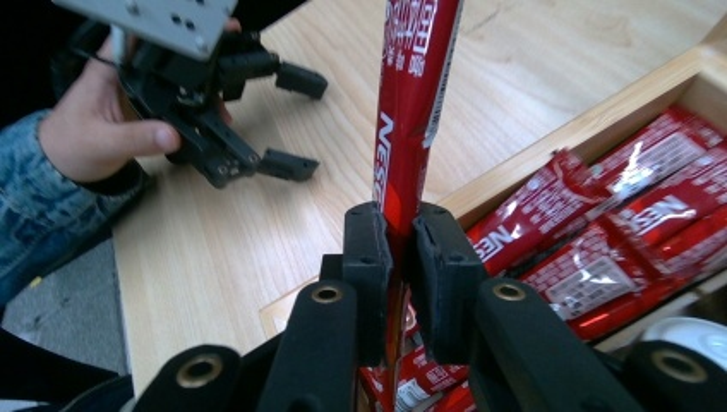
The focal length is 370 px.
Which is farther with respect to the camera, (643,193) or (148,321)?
(148,321)

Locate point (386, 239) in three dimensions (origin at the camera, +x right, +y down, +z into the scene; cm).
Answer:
(0.6, 0.8, 9.4)

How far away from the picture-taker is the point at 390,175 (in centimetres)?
8.9

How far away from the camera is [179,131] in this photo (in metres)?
0.234

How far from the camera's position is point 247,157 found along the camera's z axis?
0.808ft

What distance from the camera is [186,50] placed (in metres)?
0.206

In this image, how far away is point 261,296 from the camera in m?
0.257

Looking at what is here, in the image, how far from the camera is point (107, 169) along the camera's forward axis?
0.255m

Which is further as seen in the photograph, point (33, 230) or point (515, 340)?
point (33, 230)

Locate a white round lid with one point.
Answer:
[686, 335]

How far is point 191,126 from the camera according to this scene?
0.241m

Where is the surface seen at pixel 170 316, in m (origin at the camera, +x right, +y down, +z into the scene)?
(-0.141, 0.082, 0.273)

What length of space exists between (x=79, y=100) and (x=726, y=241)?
0.343m

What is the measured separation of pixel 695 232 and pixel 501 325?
135mm

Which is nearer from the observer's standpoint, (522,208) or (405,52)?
(405,52)

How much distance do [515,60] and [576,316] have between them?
20.8 cm

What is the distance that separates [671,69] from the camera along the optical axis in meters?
0.159

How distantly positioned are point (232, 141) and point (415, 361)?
0.175m
